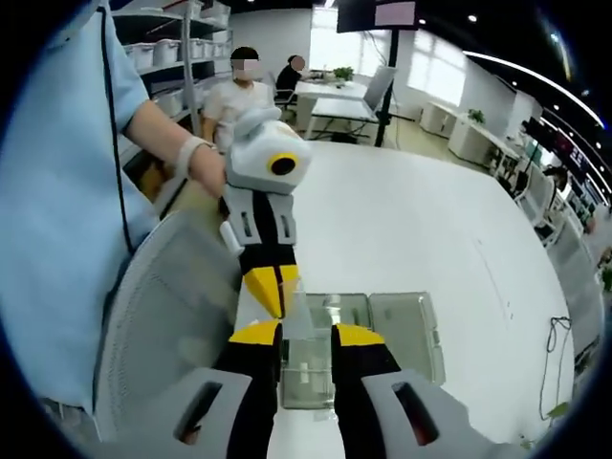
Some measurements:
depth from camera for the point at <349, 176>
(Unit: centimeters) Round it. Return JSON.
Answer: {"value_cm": 56}
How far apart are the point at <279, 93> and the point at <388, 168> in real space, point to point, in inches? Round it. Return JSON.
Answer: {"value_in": 129}
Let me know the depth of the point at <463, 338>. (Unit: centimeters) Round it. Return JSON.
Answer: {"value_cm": 25}
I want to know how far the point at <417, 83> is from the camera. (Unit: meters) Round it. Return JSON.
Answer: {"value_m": 3.12}
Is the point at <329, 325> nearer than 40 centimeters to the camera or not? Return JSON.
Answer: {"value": true}
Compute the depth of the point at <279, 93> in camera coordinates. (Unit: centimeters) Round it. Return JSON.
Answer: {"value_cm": 289}
